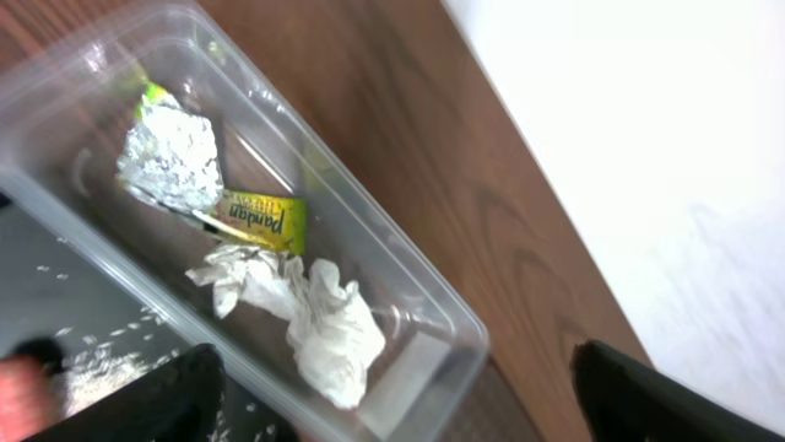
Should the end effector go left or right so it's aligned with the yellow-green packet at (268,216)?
left
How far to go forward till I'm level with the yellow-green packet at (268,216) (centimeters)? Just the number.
20.4
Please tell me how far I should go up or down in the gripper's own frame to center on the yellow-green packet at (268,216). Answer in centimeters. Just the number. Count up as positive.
-5.9
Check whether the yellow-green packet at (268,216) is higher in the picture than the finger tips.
yes
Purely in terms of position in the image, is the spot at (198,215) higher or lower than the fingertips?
higher
